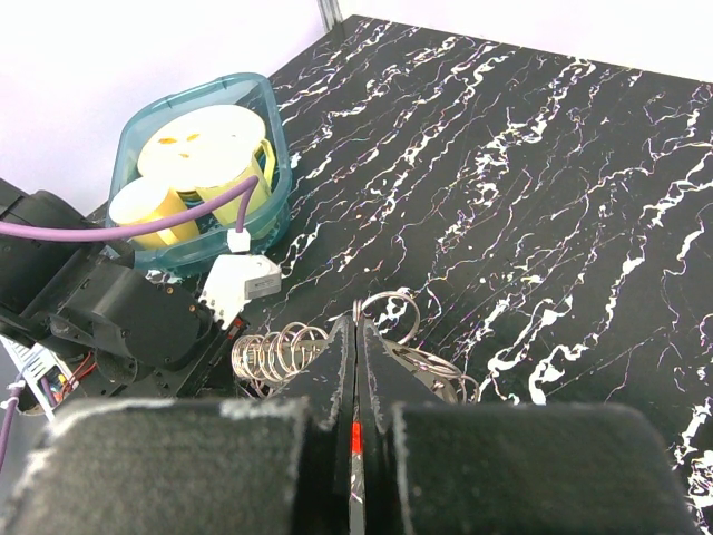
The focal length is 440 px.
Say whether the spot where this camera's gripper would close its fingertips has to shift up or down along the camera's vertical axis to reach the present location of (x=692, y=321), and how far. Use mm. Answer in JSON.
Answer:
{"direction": "down", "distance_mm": 28}

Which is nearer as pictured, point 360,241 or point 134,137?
point 360,241

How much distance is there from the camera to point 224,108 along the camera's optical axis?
0.719 metres

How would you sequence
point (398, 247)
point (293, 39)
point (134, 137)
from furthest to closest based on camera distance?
point (293, 39) > point (134, 137) > point (398, 247)

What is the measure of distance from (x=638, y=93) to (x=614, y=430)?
74.0 cm

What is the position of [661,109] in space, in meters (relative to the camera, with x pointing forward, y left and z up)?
(0.584, -0.407, 0.220)

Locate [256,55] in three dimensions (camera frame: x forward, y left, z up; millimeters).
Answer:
(882, 212, 442)

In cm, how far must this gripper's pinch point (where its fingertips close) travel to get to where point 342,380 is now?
5.5

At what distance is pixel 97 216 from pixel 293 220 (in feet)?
1.231

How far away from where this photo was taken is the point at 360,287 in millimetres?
518

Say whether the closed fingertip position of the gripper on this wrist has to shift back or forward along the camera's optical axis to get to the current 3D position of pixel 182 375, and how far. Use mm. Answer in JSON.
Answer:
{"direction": "forward", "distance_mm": 233}

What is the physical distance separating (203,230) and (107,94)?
0.312 metres

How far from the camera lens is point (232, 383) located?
0.419 m

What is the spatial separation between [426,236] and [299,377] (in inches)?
18.19

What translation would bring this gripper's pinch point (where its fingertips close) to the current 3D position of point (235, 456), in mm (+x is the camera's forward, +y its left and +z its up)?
(-113, 9, 4)

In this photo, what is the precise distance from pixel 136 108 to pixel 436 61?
533 mm

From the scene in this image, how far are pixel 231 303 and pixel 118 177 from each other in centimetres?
36.9

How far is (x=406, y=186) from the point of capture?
0.599 metres

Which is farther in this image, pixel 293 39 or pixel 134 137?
pixel 293 39

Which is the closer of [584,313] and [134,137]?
[584,313]

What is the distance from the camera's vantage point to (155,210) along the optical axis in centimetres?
51.7

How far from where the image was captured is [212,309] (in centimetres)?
38.6

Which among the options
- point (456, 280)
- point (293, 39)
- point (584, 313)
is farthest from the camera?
point (293, 39)

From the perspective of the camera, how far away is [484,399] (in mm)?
413

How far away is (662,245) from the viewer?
1.530ft

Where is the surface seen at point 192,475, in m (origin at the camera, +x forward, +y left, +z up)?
(0.031, 0.012, -0.015)

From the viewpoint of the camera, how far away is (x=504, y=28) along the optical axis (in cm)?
74.6
